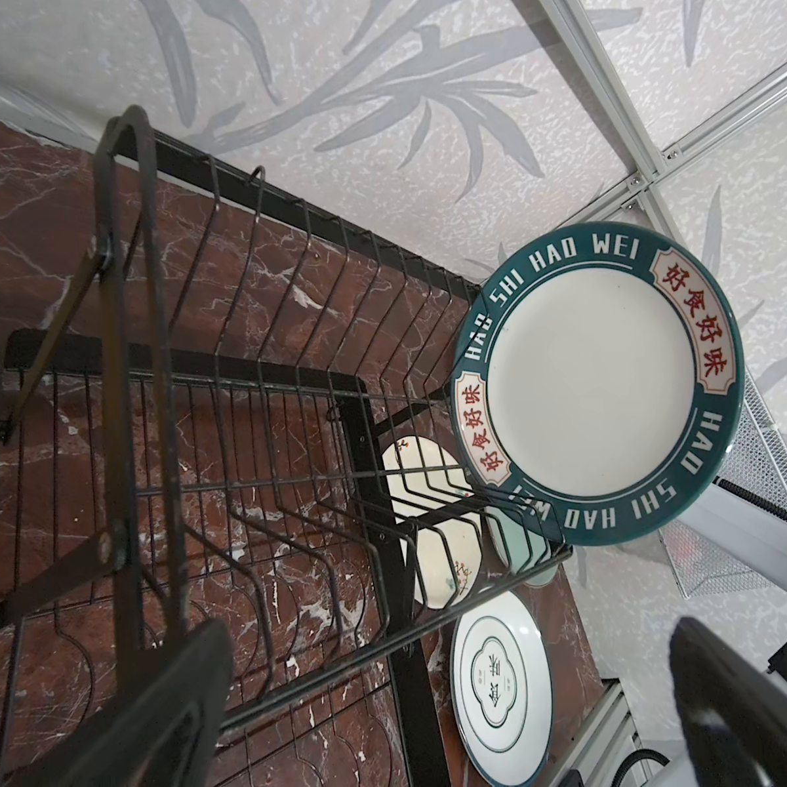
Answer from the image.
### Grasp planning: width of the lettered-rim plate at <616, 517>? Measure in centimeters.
I'd put it at 19.4 centimeters.

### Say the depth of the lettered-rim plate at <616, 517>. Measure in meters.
It's roughly 0.280 meters from the lens.

